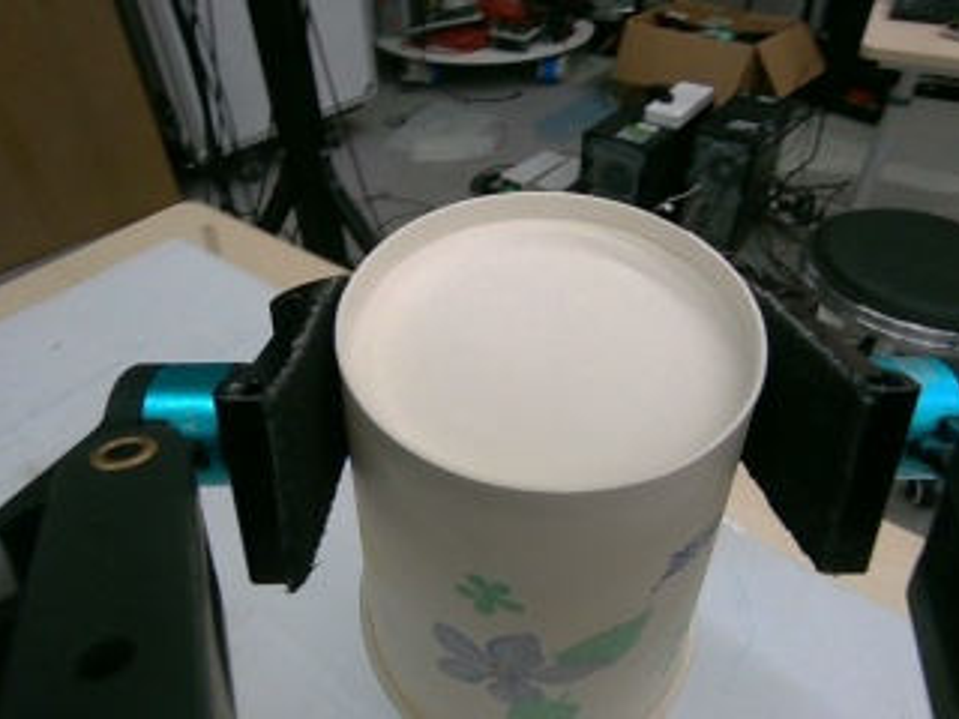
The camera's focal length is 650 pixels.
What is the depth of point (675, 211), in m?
1.619
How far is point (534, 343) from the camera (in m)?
0.088
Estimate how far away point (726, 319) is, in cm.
9.1
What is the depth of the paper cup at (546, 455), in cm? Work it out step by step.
True size ≈ 5.0 cm
Edges: (352, 455), (738, 455)
Size in the image = 738 - 352 = 386 px
Distance = focal length * true size / size in the image = 650 * 5.0 / 386 = 8.4 cm
